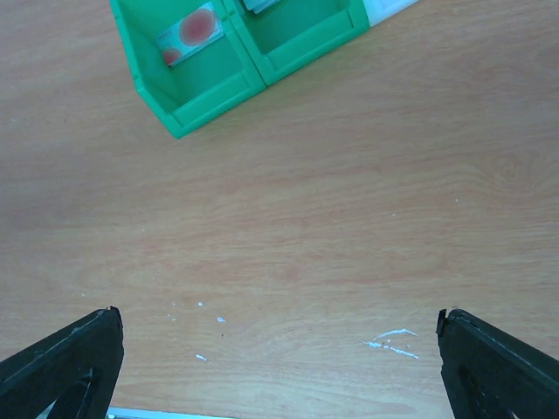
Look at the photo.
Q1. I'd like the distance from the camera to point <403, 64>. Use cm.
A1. ~35.7 centimeters

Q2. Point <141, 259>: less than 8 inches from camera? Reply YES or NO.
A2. NO

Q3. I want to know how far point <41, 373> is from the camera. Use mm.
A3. ~65 millimeters

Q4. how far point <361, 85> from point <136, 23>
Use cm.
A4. ~28.3 centimeters

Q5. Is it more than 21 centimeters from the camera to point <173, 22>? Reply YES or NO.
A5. YES

